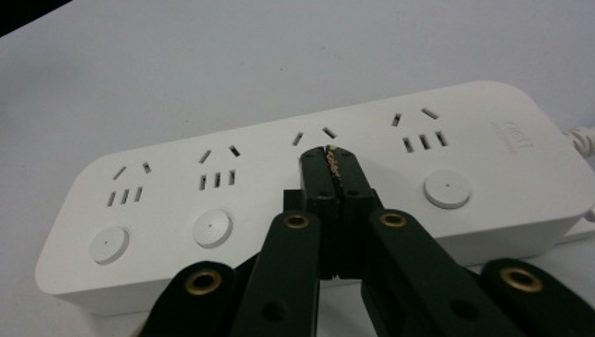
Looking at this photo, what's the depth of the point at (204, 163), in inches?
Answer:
Around 5.2 in.
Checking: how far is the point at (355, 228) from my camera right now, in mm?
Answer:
The camera is 77 mm from the point at (355, 228).
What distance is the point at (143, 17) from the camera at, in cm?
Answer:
The depth is 34.6 cm.
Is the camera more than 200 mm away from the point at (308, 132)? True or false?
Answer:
False
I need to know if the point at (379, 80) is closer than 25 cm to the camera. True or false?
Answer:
True
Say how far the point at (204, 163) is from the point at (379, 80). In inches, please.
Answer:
Somewhere around 4.8 in.
